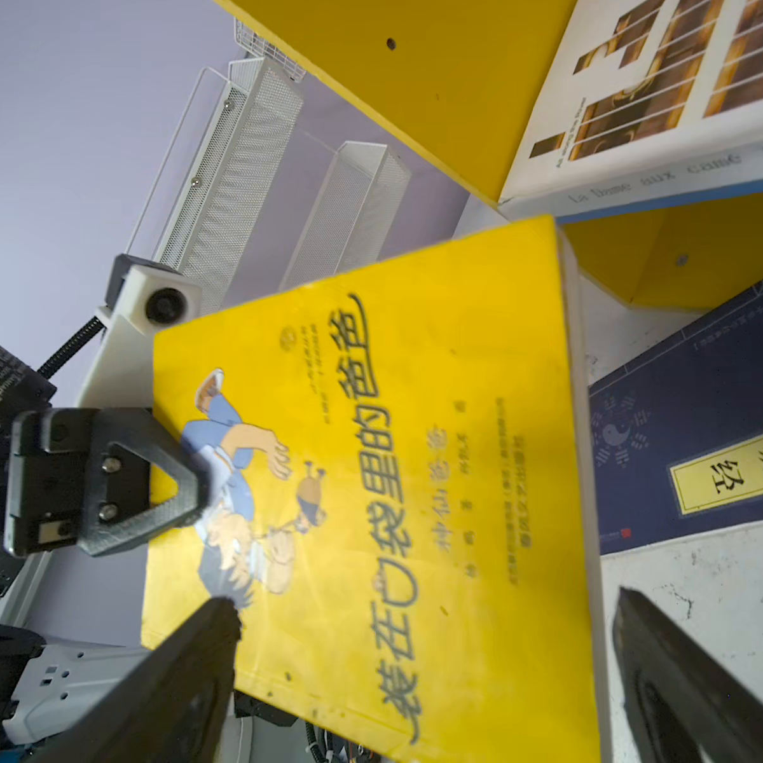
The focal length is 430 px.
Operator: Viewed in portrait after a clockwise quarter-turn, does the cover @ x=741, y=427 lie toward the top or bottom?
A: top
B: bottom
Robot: B
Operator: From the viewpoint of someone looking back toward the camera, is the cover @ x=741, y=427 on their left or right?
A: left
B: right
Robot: A
